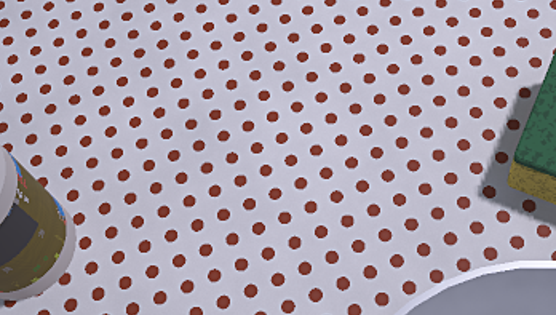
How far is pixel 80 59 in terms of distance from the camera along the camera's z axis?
50.2 centimetres

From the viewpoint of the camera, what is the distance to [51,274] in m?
0.435

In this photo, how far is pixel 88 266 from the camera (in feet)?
1.458

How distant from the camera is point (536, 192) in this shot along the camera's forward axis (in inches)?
16.48

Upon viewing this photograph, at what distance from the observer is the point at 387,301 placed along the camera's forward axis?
1.358 ft

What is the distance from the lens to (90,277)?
441 millimetres

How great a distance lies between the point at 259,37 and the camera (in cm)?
49.1
